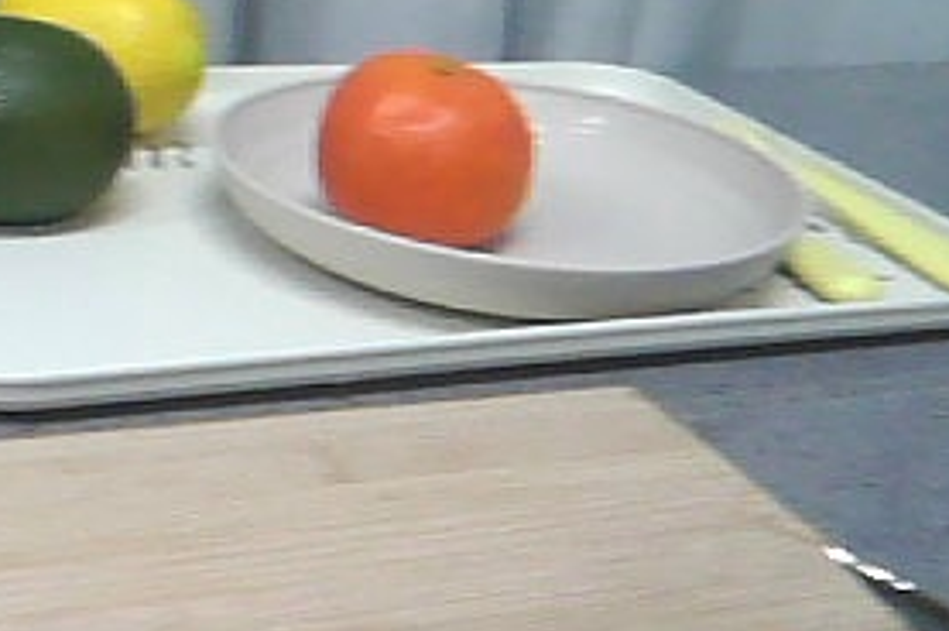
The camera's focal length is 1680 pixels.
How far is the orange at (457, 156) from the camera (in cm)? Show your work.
Physical size: about 7.1 cm
Opposite edges: (319, 117), (533, 178)
Size in the image = sqrt((533 - 319)^2 + (178 - 117)^2) = 223 px
Distance = focal length * physical size / size in the image = 1680 * 7.1 / 223 = 53.5 cm
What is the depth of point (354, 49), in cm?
77.1
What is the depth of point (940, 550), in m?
0.414
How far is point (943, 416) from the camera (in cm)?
48.3
